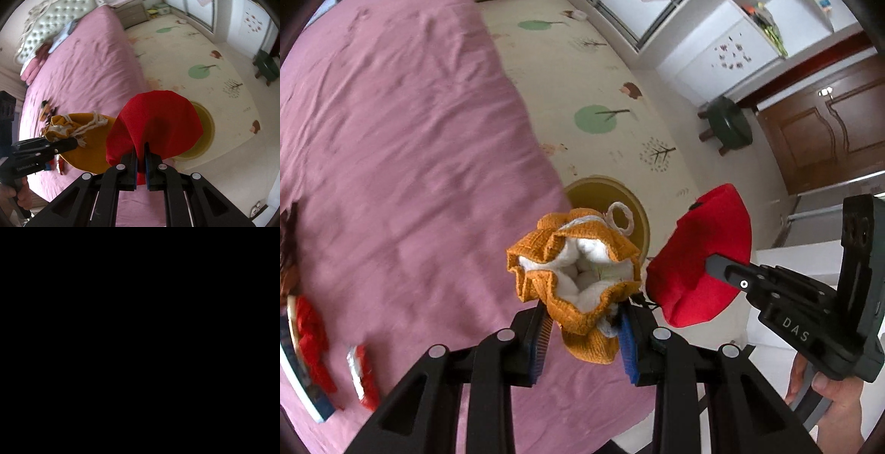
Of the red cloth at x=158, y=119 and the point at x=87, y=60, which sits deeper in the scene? the point at x=87, y=60
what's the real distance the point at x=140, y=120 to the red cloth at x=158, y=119 approximately 1.9 cm
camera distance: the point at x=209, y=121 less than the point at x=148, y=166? no
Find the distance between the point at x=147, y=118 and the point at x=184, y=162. approximately 71.4 cm
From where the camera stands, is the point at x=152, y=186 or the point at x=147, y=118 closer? the point at x=152, y=186
